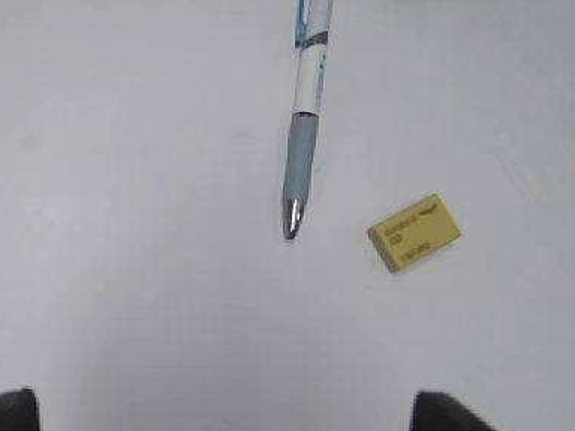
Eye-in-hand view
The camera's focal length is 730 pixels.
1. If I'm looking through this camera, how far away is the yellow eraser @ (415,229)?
Somewhere near 30.3 cm.
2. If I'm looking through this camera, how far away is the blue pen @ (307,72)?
Somewhere near 31.6 cm.
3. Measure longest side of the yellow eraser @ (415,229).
I'd say 3.5 cm.
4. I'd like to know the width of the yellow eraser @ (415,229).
Probably around 2.1 cm.
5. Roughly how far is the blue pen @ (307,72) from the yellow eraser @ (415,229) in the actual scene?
Just about 8.1 cm.
